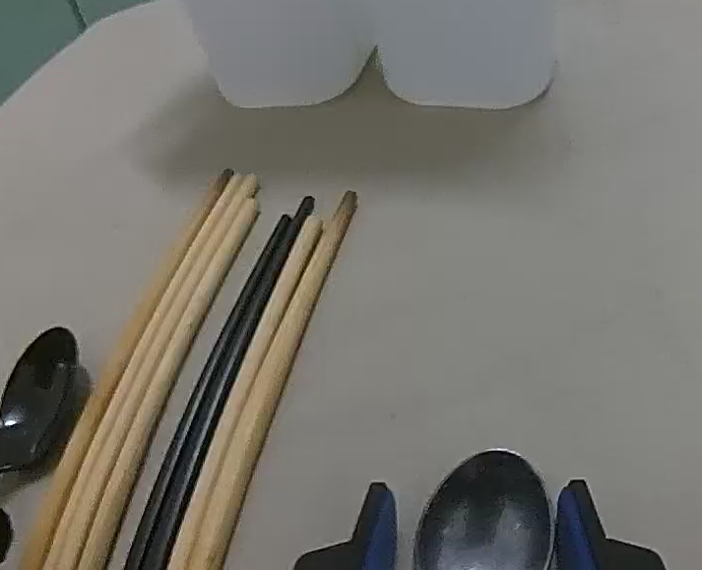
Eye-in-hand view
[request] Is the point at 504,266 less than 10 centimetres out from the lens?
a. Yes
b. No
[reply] b. No
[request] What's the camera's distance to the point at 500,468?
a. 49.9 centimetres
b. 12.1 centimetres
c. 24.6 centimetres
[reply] b. 12.1 centimetres
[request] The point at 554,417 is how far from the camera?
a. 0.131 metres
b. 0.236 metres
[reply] a. 0.131 metres
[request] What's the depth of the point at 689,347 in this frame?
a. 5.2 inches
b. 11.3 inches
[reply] a. 5.2 inches
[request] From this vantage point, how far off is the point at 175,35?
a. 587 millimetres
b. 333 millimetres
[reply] b. 333 millimetres
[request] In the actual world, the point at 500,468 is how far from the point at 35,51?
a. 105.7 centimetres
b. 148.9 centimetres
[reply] b. 148.9 centimetres
